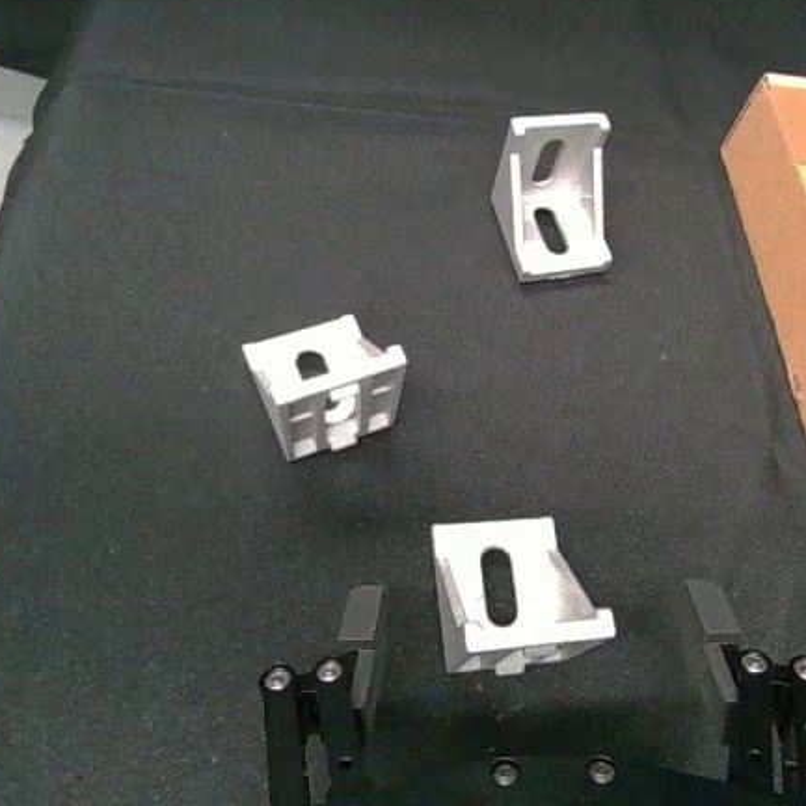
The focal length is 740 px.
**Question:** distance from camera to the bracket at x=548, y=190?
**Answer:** ~27.3 cm

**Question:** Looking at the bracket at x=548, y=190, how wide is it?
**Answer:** ~4.0 cm

